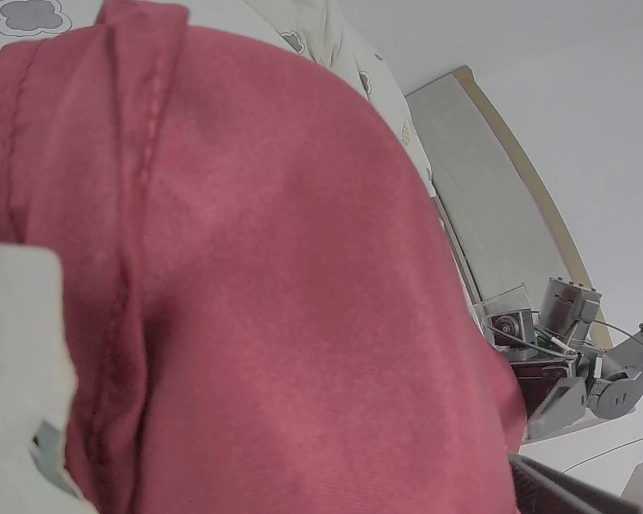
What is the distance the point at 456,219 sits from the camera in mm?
964

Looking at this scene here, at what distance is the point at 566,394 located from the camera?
119mm

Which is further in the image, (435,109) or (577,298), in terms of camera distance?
(435,109)

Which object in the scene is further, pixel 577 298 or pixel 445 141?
pixel 445 141

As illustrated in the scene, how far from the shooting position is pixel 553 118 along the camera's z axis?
3.119 ft

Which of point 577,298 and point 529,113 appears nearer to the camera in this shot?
point 577,298

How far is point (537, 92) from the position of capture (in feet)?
3.306

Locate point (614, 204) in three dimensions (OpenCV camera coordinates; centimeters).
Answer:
(107.5, -26.5, 75.9)

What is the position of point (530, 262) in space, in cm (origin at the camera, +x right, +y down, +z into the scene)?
(66.8, -0.9, 78.5)

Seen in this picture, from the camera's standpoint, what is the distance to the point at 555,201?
87.9cm

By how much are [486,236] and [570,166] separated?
0.516 metres

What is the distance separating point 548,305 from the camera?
8.91 inches

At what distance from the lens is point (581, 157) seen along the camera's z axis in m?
0.861

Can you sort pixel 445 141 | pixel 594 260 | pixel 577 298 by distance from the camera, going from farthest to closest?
pixel 445 141, pixel 594 260, pixel 577 298

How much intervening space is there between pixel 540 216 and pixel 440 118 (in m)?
0.570

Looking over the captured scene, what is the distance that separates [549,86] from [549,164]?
42.4 centimetres

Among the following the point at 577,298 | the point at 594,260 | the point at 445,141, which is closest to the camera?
the point at 577,298

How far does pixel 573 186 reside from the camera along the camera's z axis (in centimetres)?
86.2

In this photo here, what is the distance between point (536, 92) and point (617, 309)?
0.988m

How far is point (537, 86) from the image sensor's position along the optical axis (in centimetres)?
101.1

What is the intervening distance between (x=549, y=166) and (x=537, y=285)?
54.1cm

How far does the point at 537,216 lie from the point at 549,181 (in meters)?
0.264

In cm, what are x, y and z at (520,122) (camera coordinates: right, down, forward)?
(81.9, -62.5, 103.0)
